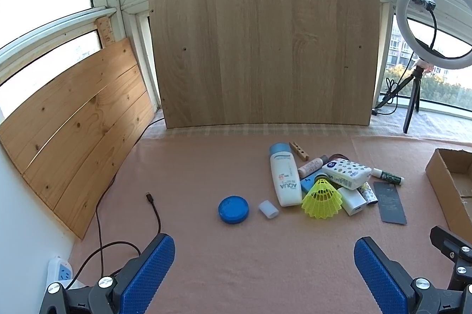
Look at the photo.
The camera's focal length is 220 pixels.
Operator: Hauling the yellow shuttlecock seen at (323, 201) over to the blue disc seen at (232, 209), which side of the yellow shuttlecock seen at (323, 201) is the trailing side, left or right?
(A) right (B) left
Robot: A
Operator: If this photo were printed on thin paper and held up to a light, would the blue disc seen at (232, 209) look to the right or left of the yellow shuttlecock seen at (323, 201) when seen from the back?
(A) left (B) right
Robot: B
